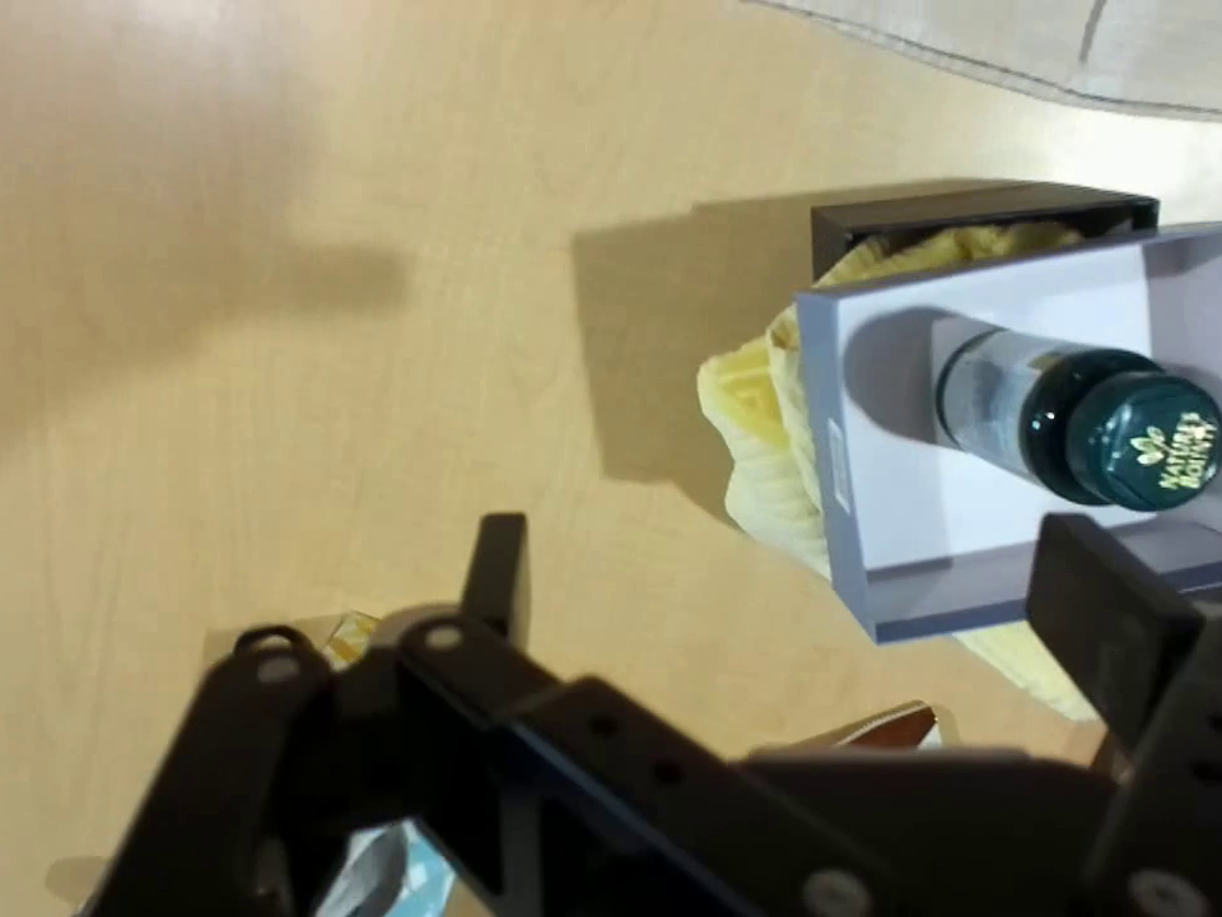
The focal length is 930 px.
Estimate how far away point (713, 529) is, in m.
0.538
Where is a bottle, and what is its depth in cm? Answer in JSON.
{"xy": [1072, 412], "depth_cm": 27.9}
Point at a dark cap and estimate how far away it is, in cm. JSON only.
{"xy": [1146, 434], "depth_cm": 26.2}
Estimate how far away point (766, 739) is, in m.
0.583
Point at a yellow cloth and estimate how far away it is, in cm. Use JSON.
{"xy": [766, 443], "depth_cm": 41.2}
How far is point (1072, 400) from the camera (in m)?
0.281
